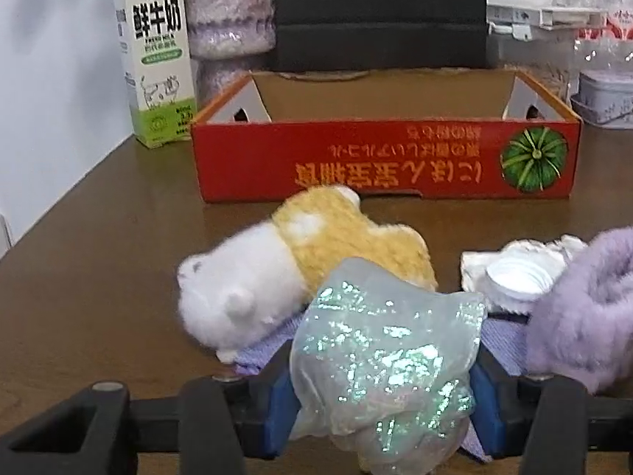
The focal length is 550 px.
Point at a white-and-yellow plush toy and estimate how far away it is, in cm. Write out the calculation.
Pixel: (300, 272)
Opposite edges: (178, 311), (405, 226)
Span in pixels = sqrt((405 - 178)**2 + (311 - 226)**2) = 242 px
Actual span ~ 12.7 cm
Distance = focal length * actual span / span in pixels = 550 * 12.7 / 242 = 28.9 cm
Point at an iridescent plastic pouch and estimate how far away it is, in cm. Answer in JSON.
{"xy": [385, 368], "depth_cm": 12.8}
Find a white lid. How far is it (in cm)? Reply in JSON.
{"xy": [513, 276], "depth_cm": 30.2}
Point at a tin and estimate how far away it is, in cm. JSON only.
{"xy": [620, 100], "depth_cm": 65.7}
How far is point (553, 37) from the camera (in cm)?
63.4
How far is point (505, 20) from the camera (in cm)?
67.7
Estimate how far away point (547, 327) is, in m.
0.24
